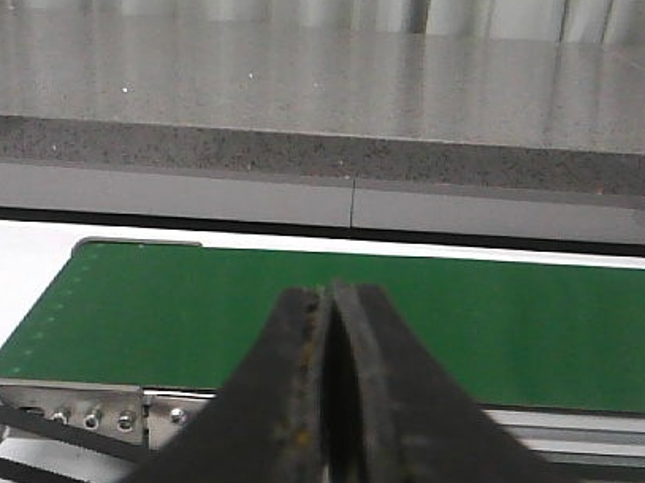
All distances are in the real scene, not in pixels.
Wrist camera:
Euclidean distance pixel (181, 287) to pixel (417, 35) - 79.8cm
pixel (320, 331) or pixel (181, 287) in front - Pixel (320, 331)
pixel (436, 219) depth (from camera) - 67.6cm
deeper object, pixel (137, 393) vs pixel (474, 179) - Pixel (474, 179)
